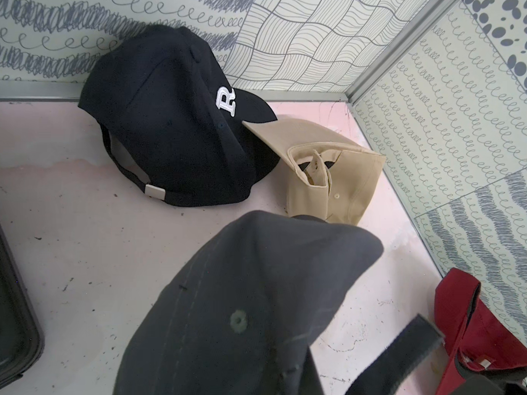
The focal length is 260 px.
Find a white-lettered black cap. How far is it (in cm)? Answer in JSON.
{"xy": [166, 118], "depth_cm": 25.4}
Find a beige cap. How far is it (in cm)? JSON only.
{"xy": [341, 181], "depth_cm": 40.8}
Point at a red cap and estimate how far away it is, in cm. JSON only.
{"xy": [484, 332], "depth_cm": 47.9}
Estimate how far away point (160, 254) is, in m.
0.265
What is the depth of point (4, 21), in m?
0.225
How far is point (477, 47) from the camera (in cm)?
49.6
